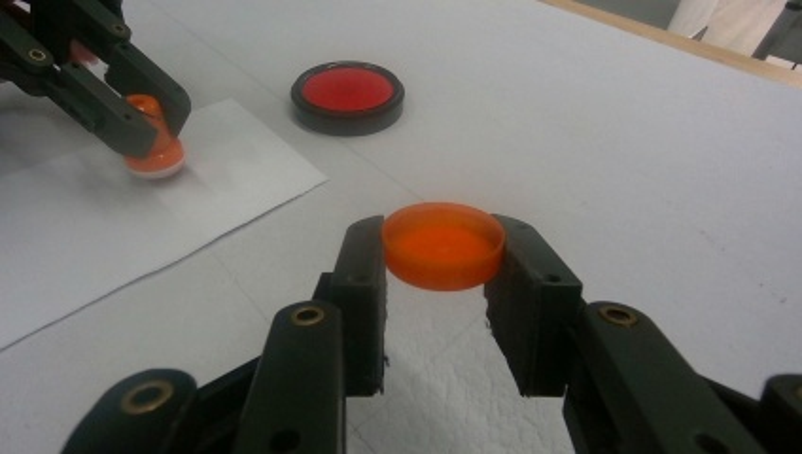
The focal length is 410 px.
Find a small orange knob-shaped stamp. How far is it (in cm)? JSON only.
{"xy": [159, 165], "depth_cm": 18.9}
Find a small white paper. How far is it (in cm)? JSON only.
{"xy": [99, 226], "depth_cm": 18.3}
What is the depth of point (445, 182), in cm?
21.4
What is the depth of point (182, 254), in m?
0.174
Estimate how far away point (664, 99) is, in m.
0.283
